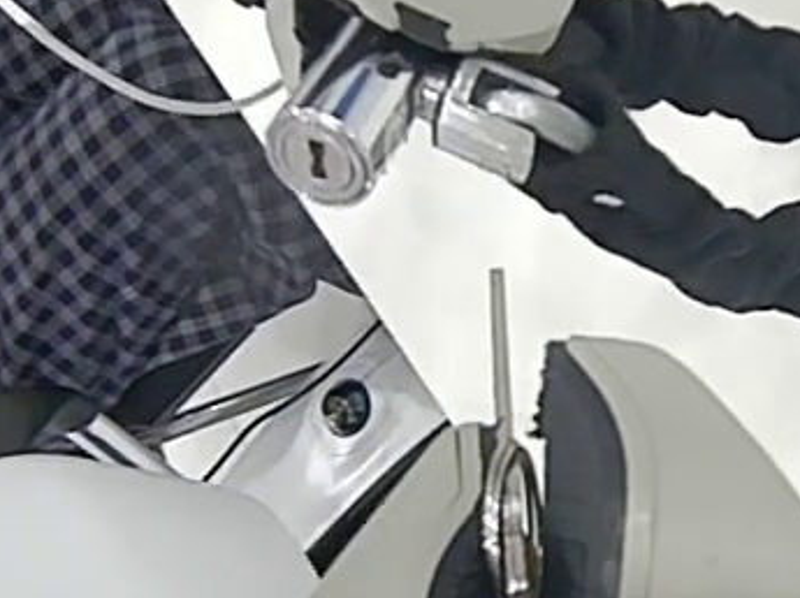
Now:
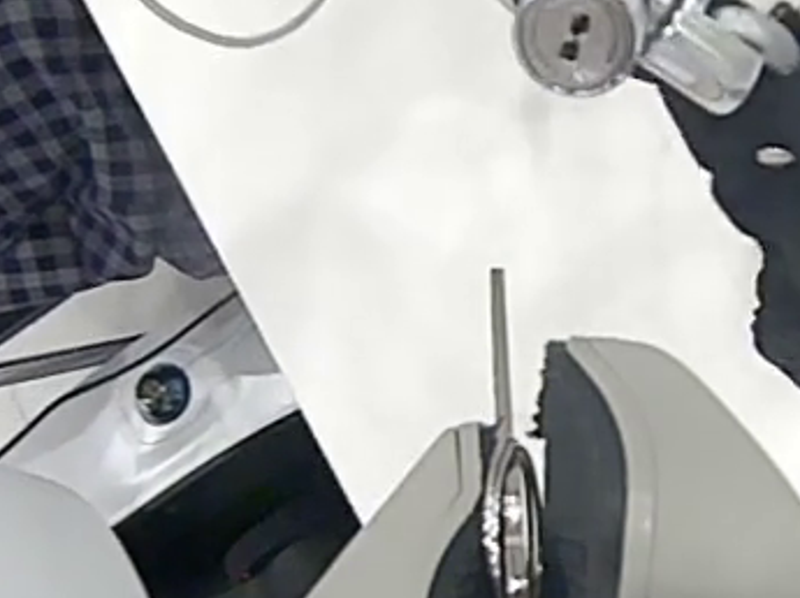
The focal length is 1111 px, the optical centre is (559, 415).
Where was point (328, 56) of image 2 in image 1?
hidden
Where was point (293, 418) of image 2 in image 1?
hidden
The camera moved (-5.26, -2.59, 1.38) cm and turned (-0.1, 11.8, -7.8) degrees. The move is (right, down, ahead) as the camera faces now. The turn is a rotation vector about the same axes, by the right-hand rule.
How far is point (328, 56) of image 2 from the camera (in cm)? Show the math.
Same point in image 1: hidden, so can't triangulate
Depth ~ 49.7 cm
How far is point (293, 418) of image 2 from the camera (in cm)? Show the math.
Same point in image 1: hidden, so can't triangulate
Depth ~ 82.7 cm
